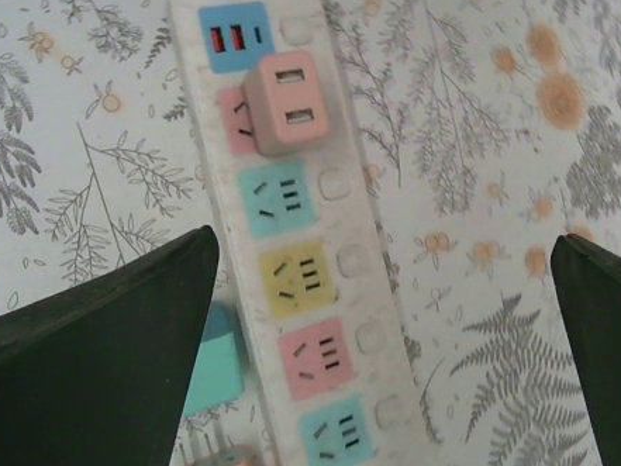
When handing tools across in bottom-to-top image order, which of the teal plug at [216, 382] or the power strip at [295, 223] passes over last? The power strip.
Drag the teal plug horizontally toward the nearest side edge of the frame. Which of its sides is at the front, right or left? Left.
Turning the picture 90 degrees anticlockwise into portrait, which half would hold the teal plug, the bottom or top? Bottom.
